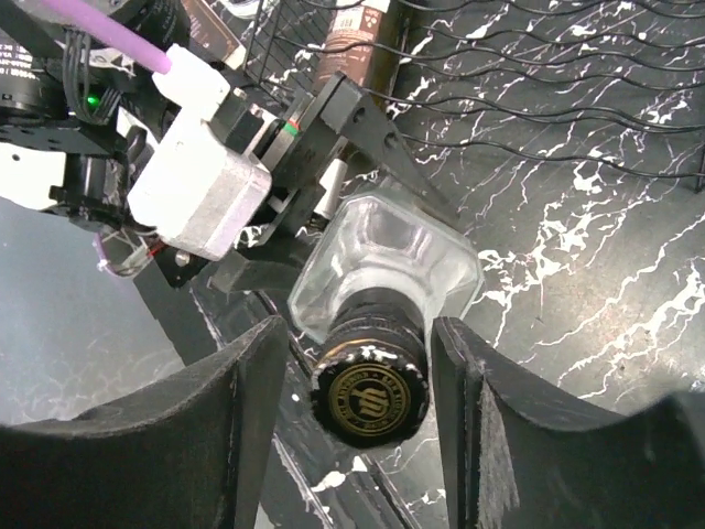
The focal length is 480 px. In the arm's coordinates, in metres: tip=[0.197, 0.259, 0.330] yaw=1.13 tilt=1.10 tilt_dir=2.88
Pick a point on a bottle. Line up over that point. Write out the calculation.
Bottle: at (392, 270)
Going straight down, the gripper lands at: (360, 326)
Error right in the picture ~ 0.003 m
Error up in the picture ~ 0.022 m
Picture right, in the arm's axes = (cos(yaw), sin(yaw)) = (cos(1.13), sin(1.13)) = (0.427, 0.904)
Picture up, in the arm's axes = (-sin(yaw), cos(yaw)) = (-0.904, 0.427)
Move = error right * picture right + error up * picture up = 0.003 * (0.427, 0.904) + 0.022 * (-0.904, 0.427) = (-0.019, 0.012) m
Goal = tip + move = (0.197, 0.259) + (-0.019, 0.012) = (0.178, 0.271) m
Distance to move = sqrt((-0.019)**2 + 0.012**2) = 0.022 m
Lined up before moving (within 0.02 m)? 0.022 >= 0.02, so no
